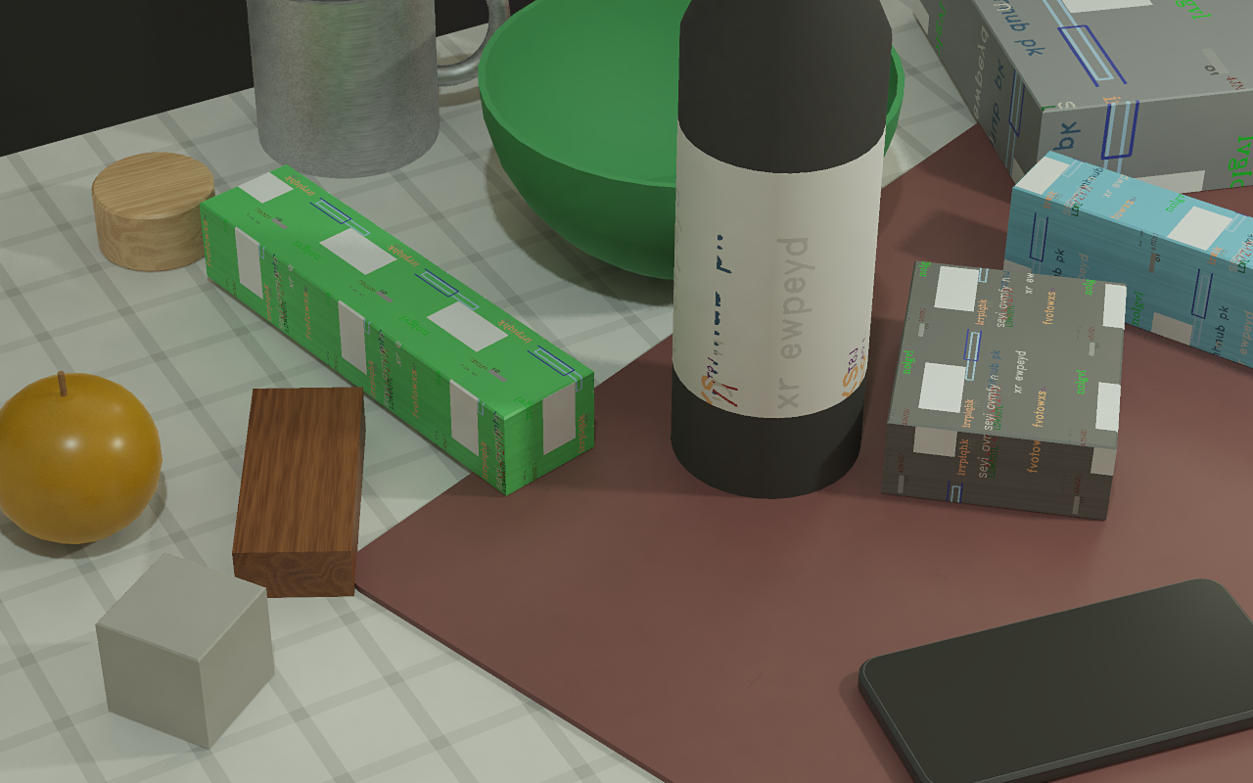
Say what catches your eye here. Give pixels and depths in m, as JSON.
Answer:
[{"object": "cylinder", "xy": [152, 210], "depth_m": 1.146}]

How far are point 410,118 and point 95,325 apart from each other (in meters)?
0.182

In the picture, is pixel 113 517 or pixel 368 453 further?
pixel 368 453

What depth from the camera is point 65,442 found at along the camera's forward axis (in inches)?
38.53

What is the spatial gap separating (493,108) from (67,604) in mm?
278

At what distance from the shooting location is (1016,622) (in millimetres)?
969

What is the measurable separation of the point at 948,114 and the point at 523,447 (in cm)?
34.4

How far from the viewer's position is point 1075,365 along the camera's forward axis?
3.434ft

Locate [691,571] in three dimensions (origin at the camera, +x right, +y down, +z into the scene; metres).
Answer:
(0.024, 0.068, 1.003)

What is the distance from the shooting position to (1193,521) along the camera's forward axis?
3.374ft

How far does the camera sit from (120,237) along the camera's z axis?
1.152 m

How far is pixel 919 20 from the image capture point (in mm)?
1331

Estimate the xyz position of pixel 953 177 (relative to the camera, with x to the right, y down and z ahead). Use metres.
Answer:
(0.150, -0.098, 1.220)

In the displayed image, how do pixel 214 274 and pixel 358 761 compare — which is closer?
pixel 358 761

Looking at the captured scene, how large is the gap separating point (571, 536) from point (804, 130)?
0.617ft

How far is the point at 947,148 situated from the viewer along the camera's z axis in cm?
124.0

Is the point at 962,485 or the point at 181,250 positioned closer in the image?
the point at 962,485

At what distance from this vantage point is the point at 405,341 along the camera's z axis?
105.2cm
